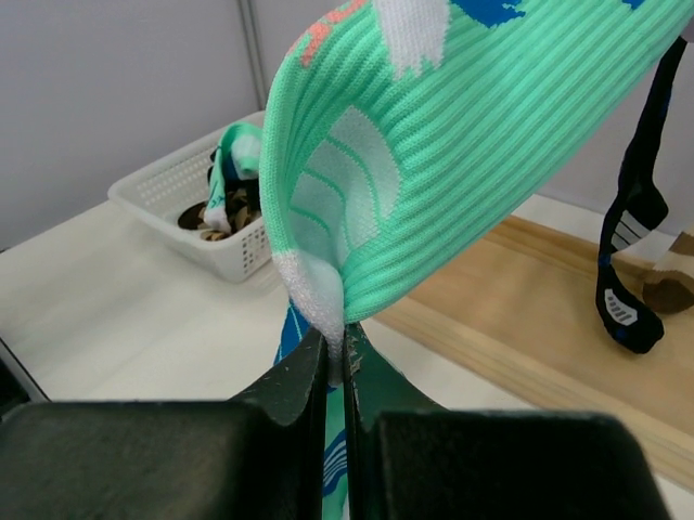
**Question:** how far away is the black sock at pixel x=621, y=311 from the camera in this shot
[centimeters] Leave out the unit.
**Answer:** 46.4

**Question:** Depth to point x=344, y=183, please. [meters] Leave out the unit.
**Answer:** 0.126

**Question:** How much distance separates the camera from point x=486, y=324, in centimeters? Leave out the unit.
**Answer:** 51.6

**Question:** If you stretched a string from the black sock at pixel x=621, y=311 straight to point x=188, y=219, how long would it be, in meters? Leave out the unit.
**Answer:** 0.611

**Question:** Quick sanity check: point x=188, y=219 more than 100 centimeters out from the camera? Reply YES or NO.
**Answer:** NO

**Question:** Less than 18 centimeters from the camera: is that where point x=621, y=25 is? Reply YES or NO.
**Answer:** YES

